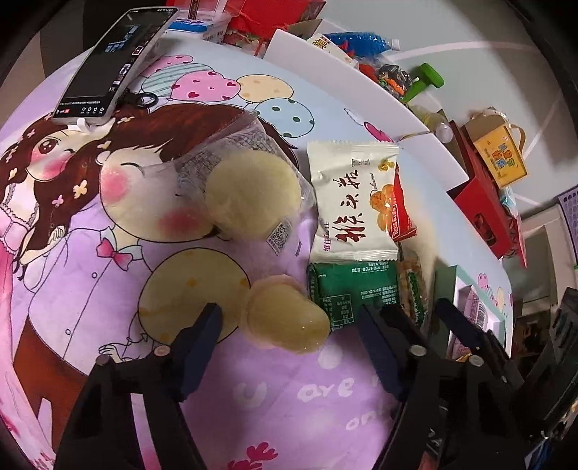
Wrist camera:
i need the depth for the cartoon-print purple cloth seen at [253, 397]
Around 11.4 cm.

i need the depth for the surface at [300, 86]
Around 21.3 cm.

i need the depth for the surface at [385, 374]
Around 7.5 cm.

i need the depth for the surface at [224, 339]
Around 11.9 cm.

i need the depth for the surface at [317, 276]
Around 13.4 cm.

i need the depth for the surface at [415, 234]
Around 18.9 cm.

